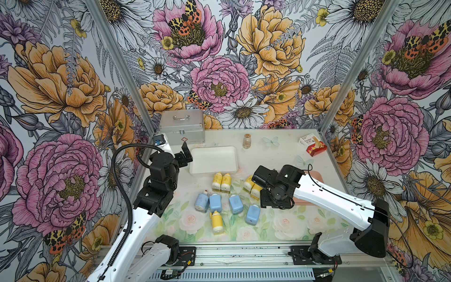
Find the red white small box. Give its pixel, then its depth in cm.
(314, 147), 109.1 cm
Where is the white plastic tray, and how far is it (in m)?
(223, 159), 1.115 m
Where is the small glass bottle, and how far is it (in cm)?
(246, 141), 113.1 cm
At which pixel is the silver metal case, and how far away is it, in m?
(180, 127), 1.073 m
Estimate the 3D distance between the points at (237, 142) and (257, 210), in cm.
48.1
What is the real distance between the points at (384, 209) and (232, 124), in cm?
95.0
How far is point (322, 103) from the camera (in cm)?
112.5
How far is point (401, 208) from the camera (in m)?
0.704
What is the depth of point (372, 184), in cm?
84.9
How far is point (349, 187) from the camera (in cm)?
101.4
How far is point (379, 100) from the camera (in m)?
0.803
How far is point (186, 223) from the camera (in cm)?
84.8
